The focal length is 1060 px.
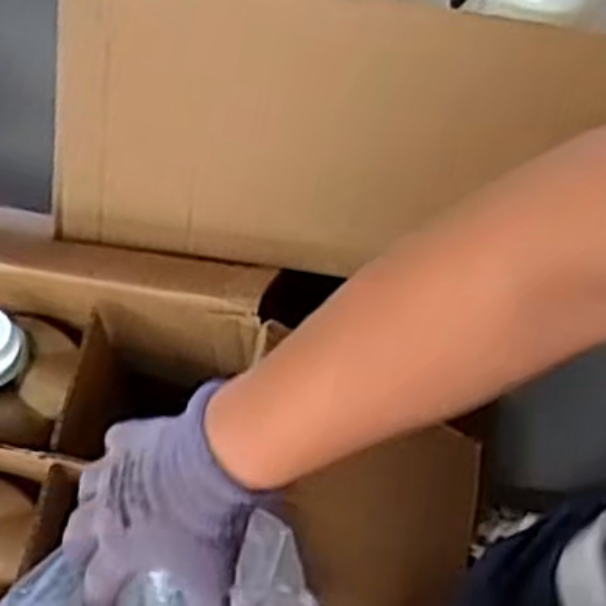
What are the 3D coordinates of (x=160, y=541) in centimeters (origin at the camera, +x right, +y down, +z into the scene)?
(-7.2, 12.0, 52.4)

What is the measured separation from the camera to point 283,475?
1.603 feet

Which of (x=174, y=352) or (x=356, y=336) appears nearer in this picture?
(x=356, y=336)

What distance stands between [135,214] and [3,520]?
244 mm

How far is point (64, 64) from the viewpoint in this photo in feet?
2.360

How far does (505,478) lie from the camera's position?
0.882 metres

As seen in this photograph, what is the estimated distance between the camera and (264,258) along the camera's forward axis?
32.10 inches

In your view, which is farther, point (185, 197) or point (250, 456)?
point (185, 197)

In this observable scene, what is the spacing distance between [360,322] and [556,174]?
104 mm

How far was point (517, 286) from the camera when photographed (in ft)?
1.367

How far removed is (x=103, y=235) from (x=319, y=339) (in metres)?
0.383

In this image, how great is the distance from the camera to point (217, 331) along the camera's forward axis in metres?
0.713

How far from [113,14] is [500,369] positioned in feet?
1.300

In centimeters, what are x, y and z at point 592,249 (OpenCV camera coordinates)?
(10.7, -2.0, 39.7)

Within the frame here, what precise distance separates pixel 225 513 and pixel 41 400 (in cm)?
26.3

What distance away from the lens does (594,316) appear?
41.7 centimetres

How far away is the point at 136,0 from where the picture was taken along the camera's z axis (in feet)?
2.305

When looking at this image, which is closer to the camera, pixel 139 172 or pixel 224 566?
pixel 224 566

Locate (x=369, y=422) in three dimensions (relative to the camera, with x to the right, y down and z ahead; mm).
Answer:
(29, 53, 465)

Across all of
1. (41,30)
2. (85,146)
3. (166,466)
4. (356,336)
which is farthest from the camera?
(41,30)

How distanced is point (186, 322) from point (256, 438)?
243 millimetres

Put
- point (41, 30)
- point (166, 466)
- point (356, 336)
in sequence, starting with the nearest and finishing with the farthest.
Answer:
point (356, 336)
point (166, 466)
point (41, 30)

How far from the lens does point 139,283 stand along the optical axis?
703 millimetres
